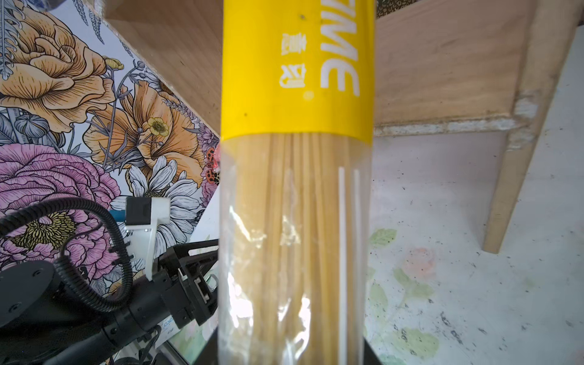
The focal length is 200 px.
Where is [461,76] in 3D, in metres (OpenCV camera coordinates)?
(0.139, -0.086, 0.162)

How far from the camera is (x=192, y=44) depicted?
13.06 inches

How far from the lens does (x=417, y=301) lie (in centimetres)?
27.3

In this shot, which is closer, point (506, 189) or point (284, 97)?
point (284, 97)

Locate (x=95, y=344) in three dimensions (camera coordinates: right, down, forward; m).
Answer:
(-0.189, 0.140, 0.202)

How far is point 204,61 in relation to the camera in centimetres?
34.8

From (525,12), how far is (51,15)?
2.896ft

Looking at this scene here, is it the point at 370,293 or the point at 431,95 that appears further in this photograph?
the point at 370,293

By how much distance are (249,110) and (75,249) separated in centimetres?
73.6

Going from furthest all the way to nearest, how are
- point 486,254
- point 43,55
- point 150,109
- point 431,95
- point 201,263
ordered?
1. point 150,109
2. point 43,55
3. point 486,254
4. point 201,263
5. point 431,95

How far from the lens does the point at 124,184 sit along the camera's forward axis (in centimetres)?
61.4

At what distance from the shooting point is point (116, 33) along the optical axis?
269 mm

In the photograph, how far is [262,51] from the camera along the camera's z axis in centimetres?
6.9

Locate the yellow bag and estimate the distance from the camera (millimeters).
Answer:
(297, 79), 67 millimeters

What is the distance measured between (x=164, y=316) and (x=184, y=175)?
1.968 ft

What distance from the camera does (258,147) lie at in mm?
66

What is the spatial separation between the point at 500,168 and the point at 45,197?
32.47 inches

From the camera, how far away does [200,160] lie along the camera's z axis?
0.800 m
